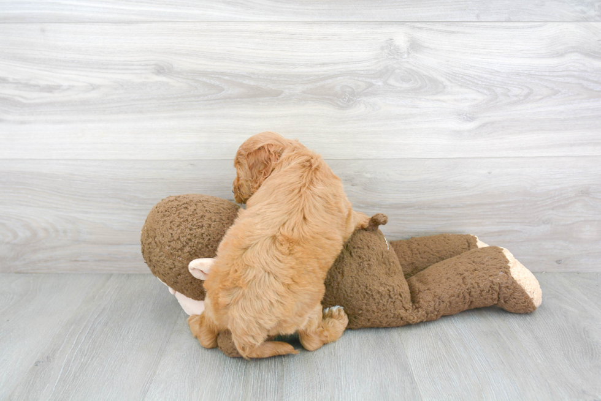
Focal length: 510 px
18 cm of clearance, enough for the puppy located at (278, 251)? yes
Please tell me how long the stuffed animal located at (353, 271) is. around 56.6 cm
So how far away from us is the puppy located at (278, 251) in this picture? around 61.2 cm
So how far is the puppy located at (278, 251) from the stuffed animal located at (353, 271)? around 14.8 cm
